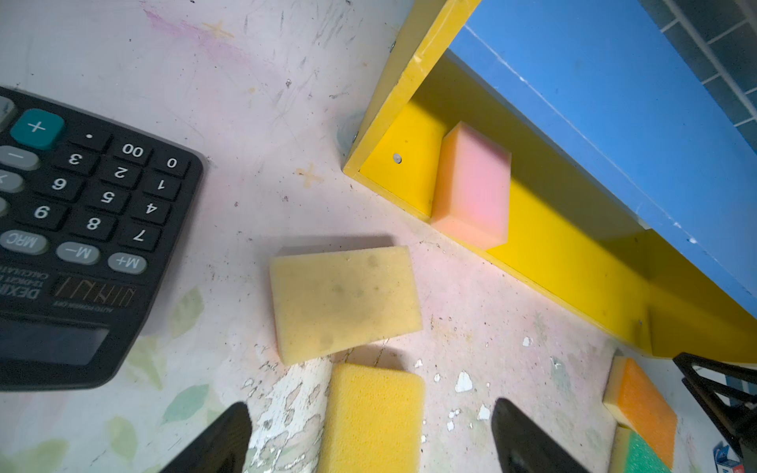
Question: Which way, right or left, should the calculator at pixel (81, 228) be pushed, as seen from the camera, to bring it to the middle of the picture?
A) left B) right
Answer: B)

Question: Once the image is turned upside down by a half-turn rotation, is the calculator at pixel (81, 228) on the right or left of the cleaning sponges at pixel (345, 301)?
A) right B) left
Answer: A)

